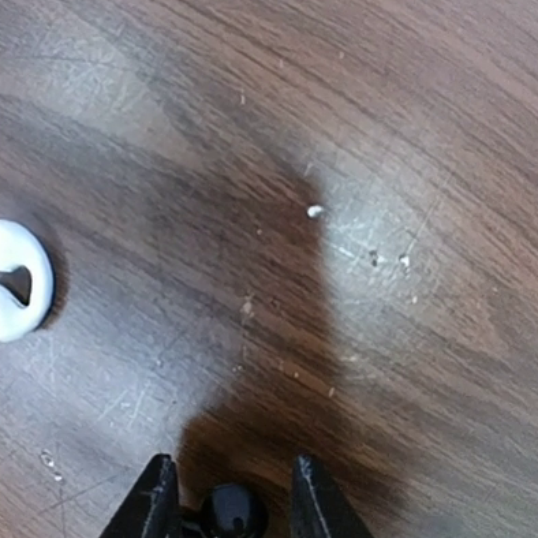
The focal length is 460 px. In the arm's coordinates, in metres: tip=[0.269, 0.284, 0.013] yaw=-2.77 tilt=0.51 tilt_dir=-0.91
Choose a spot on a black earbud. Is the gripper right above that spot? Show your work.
Black earbud: at (230, 520)
Where the gripper would land: (236, 471)
Error right in the picture ~ -0.002 m
Error up in the picture ~ -0.012 m
Picture right, in the arm's axes = (cos(yaw), sin(yaw)) = (cos(-2.77), sin(-2.77)) = (-0.932, -0.363)
Picture up, in the arm's axes = (-sin(yaw), cos(yaw)) = (0.363, -0.932)
Move = error right * picture right + error up * picture up = -0.002 * (-0.932, -0.363) + (-0.012) * (0.363, -0.932) = (-0.002, 0.012) m
New position = tip + move = (0.269, 0.284) + (-0.002, 0.012) = (0.267, 0.296) m
Distance to move = sqrt((-0.002)**2 + 0.012**2) = 0.012 m
Lined up (within 0.02 m)? 0.012 < 0.02, so yes
